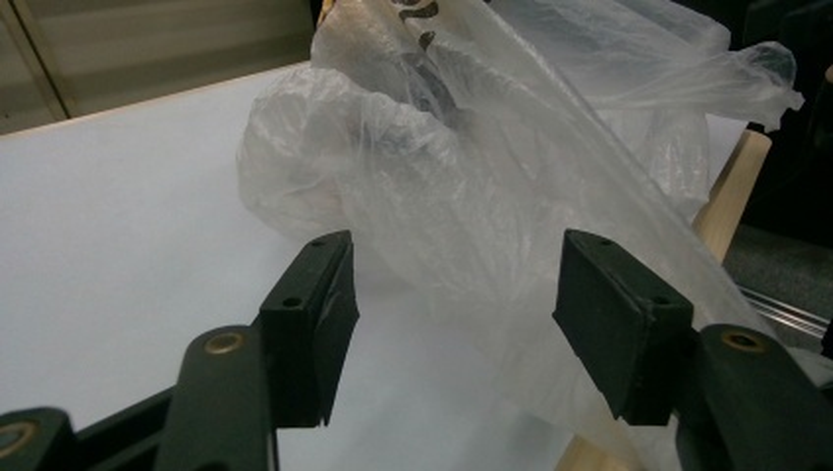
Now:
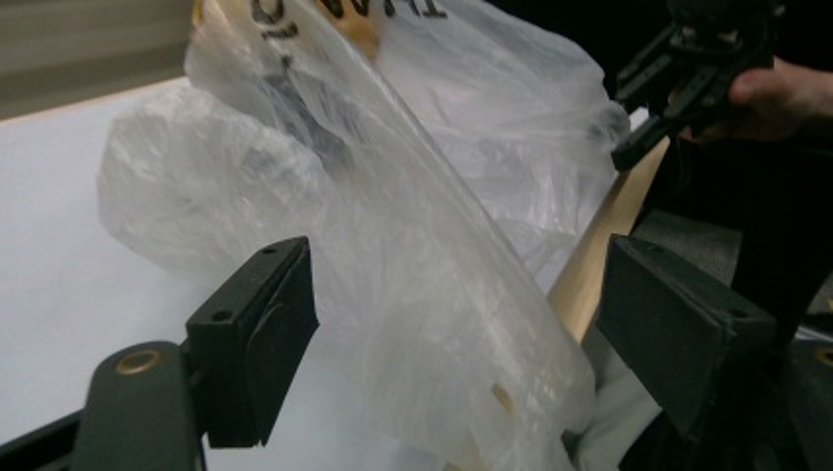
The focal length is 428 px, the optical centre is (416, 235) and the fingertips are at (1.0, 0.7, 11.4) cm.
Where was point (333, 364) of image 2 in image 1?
[463, 336]
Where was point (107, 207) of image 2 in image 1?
[246, 181]
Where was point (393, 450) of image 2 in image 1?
[513, 419]
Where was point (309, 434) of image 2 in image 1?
[427, 405]
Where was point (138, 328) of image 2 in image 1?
[258, 296]
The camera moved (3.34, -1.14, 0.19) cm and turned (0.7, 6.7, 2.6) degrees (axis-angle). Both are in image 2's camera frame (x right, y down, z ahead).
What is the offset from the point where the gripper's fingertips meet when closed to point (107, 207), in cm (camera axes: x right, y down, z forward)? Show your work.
In image 1: (246, 181)
Lens distortion: small
With the camera's turn undone = (246, 181) rotated by (-0.7, -6.7, -2.6) degrees = (183, 193)
Shift in x = 183 − 107 = 76 px
Pixels from centre = 183 − 416 = -233 px
Depth = (focal length × move right − pixels from centre × move ahead) / shift = (428 × 3.34 − (-233) × 0.19) / 76 = (1429.52 − (-44.27)) / 76 = 1473.79 / 76 = 19.4 cm
Right of the camera ≈ -14.2 cm
Down from the camera ≈ -1.3 cm
From the fingertips = (right, down, depth) − fingertips = (-14.2, -1.3, 19.4) − (1.0, 0.7, 11.4) = (-15.2, -2.0, 8.0) cm
Between the fingers? no
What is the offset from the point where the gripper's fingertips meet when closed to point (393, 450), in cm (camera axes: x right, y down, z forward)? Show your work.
In image 1: (513, 419)
Lens distortion: small
With the camera's turn undone = (513, 419) rotated by (-0.7, -6.7, -2.6) degrees = (470, 418)
Shift in x = 470 − 393 = 77 px
Pixels from centre = 470 − 416 = 54 px
Depth = (focal length × move right − pixels from centre × move ahead) / shift = (428 × 3.34 − 54 × 0.19) / 77 = (1429.52 − 10.26) / 77 = 1419.26 / 77 = 18.4 cm
Right of the camera = (x − centre x) × depth / focal length = (393 − 416) × 18.4 / 428 = -1.0 cm
Down from the camera = (y − centre y) × depth / focal length = (450 − 235) × 18.4 / 428 = 9.2 cm
From the fingertips = (right, down, depth) − fingertips = (-1.0, 9.2, 18.4) − (1.0, 0.7, 11.4) = (-2.0, 8.5, 7.0) cm
Between the fingers? no
